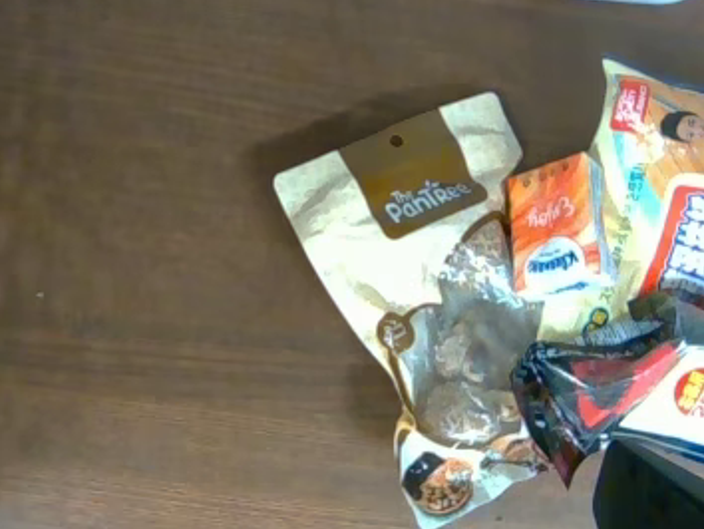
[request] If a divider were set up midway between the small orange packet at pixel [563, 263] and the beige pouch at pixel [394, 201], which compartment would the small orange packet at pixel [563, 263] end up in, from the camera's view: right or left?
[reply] right
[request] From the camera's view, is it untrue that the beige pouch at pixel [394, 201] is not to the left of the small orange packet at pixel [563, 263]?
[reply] yes
